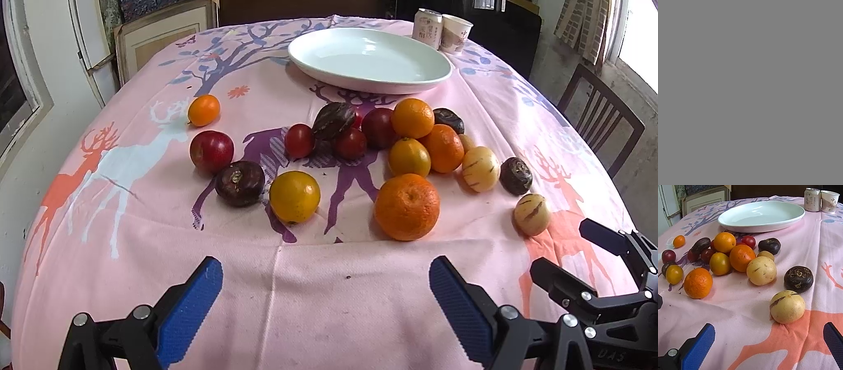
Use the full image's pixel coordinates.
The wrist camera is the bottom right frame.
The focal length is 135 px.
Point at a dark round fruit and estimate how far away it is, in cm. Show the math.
Location: (798, 279)
Opposite edges: (785, 274), (812, 283)
Size in pixels = sqrt((812 - 785)**2 + (283 - 274)**2) = 28 px
True size ~ 4.0 cm
Depth = focal length * true size / size in pixels = 135 * 4.0 / 28 = 19.3 cm
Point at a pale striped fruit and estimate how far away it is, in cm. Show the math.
Location: (787, 306)
Opposite edges: (770, 314), (803, 299)
Size in pixels = sqrt((803 - 770)**2 + (314 - 299)**2) = 36 px
True size ~ 4.0 cm
Depth = focal length * true size / size in pixels = 135 * 4.0 / 36 = 15.0 cm
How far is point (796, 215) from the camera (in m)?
0.36
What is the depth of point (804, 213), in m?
0.32
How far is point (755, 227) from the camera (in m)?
0.27
